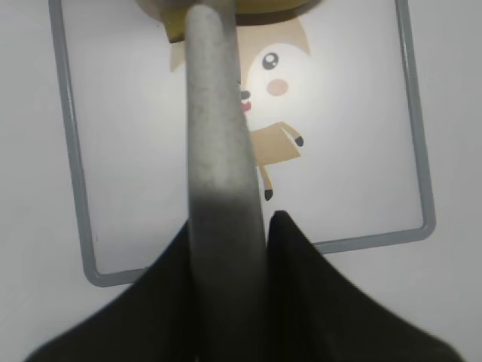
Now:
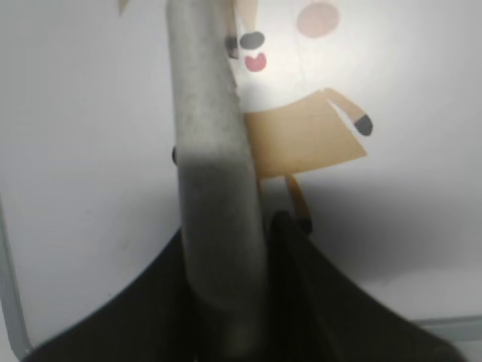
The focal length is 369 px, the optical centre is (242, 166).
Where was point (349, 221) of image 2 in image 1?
[291, 190]
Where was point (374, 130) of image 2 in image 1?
[304, 144]
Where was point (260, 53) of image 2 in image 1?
[248, 102]
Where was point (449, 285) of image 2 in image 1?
[339, 222]
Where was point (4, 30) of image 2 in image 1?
[94, 76]
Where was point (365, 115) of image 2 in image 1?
[300, 136]
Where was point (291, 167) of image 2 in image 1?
[262, 162]
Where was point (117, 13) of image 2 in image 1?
[168, 74]
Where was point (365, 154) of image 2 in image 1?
[300, 155]
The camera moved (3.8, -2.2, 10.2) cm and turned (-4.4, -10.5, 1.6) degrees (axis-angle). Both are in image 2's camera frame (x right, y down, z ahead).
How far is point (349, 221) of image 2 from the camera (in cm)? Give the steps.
Match in image 1: (291, 190)
Lens distortion: small
Without the rotation = (291, 190) rotated by (4.4, 10.5, -1.6) degrees = (362, 160)
Parallax in y = 160 − 221 = -61 px
Pixels from centre = 160 − 166 = -6 px
Depth = (focal length × move down − pixels from centre × move ahead) / parallax = (369 × (-2.2) − (-6) × 10.2) / (-61) = (-811.8 − (-61.2)) / (-61) = -750.6 / (-61) = 12.3 cm
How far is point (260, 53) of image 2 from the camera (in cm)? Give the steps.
Match in image 1: (248, 102)
Lens distortion: small
Without the rotation = (248, 102) rotated by (4.4, 10.5, -1.6) degrees = (315, 70)
Parallax in x = 315 − 260 = 55 px
Pixels from centre = 315 − 242 = 73 px
Depth = (focal length × move right − pixels from centre × move ahead) / parallax = (369 × 3.8 − 73 × 10.2) / 55 = (1402.2 − 744.6) / 55 = 657.6 / 55 = 12.0 cm
